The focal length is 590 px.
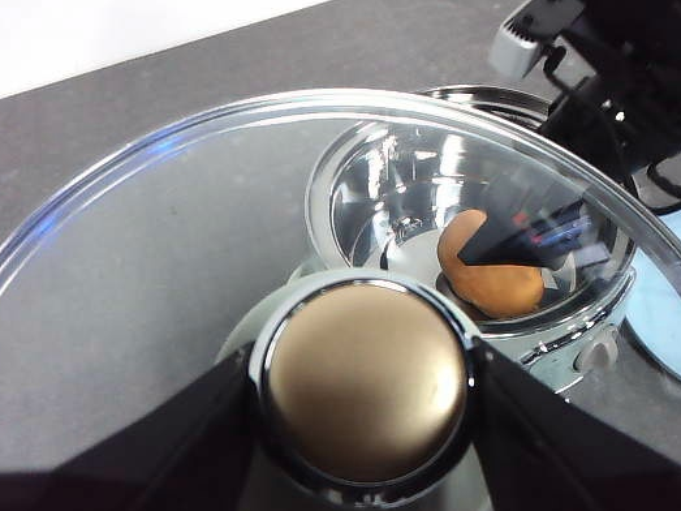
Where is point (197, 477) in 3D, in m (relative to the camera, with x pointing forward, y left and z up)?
(0.091, 0.021, -0.033)

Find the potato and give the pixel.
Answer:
[491, 270]

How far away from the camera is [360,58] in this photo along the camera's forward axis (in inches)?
29.81

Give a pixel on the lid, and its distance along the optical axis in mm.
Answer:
(133, 277), 581 mm

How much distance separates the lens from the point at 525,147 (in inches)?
8.74

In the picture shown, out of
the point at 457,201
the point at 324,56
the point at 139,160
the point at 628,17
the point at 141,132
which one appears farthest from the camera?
the point at 324,56

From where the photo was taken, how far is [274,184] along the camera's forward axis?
0.63 metres

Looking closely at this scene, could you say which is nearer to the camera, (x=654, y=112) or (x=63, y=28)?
(x=654, y=112)

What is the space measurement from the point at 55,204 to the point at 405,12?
720mm

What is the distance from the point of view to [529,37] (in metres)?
0.29

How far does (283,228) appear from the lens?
1.930 ft

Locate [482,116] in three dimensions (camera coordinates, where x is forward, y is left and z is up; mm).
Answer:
(220, -54, 52)

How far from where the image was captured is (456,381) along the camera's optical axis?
107 millimetres

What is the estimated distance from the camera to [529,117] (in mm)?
470

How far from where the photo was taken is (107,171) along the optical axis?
0.20m

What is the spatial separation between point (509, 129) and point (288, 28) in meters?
0.67

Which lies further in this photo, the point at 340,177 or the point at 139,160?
the point at 340,177

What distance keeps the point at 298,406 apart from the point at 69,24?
778 millimetres

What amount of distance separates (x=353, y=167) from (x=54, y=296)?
328mm
